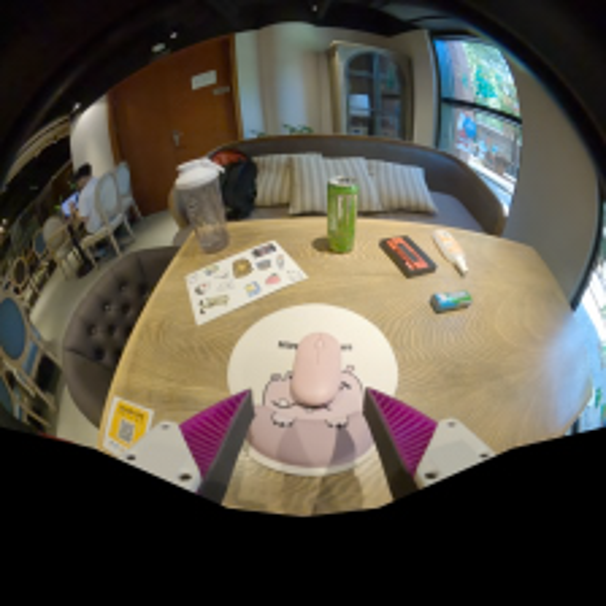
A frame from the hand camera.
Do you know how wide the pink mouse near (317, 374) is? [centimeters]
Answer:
I'd say 5.9 centimeters.
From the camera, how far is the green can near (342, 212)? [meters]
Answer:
Around 0.408 meters.
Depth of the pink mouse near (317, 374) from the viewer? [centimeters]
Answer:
About 28.9 centimeters from the camera.
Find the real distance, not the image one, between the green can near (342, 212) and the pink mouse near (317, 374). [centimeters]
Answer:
About 28.7 centimeters.
